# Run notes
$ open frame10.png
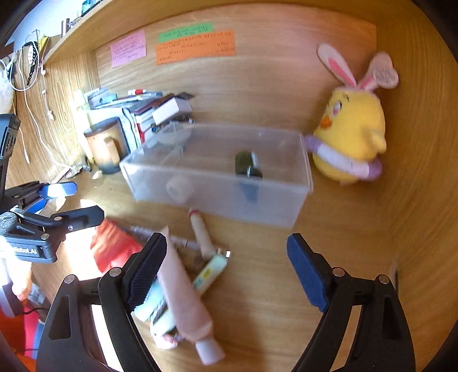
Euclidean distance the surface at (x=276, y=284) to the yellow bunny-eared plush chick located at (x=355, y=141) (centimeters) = 22.8
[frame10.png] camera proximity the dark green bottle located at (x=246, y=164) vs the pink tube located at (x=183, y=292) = pink tube
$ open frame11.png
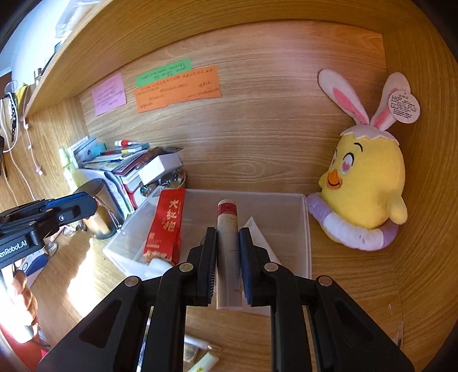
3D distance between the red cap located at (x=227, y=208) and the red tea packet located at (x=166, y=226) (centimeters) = 17.6
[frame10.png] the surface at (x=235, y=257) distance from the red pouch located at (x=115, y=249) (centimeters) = 13.8
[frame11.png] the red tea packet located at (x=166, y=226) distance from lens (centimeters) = 27.2
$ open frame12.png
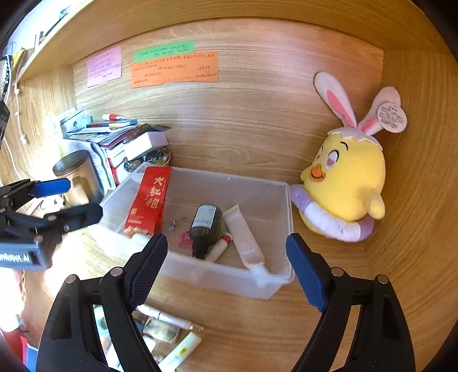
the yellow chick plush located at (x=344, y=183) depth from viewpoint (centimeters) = 19.5
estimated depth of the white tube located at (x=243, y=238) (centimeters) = 24.9
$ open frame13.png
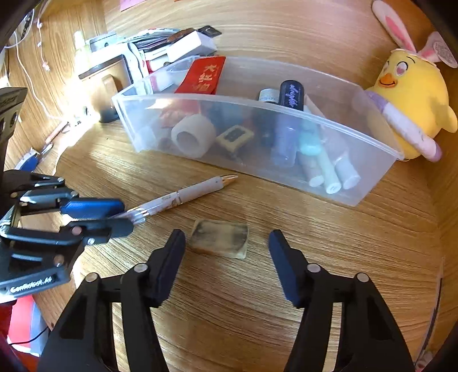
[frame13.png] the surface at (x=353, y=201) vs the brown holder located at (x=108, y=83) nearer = surface at (x=353, y=201)
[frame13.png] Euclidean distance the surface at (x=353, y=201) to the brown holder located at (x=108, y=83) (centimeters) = 33.4
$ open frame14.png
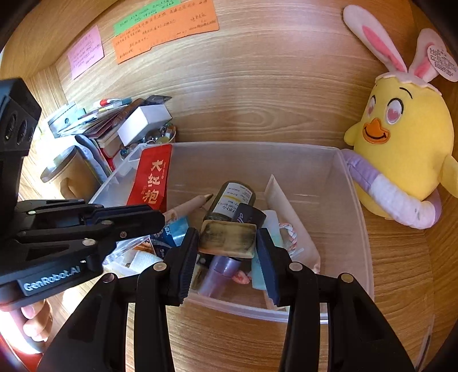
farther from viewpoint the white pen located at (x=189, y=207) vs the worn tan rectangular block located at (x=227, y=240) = white pen
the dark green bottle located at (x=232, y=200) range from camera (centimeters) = 17.1
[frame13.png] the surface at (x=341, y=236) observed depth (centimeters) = 12.0
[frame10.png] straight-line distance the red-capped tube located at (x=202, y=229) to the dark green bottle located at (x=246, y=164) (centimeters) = 11.8
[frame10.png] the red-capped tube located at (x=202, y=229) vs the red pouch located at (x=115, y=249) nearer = red pouch
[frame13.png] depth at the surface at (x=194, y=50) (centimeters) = 23.9
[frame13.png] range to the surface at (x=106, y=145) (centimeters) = 21.5
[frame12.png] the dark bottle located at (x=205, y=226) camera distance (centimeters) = 23.2
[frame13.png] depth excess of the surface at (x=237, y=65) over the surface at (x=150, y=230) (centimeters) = 7.6
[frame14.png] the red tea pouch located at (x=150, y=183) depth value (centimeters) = 20.2
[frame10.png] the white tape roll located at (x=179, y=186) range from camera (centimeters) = 22.5
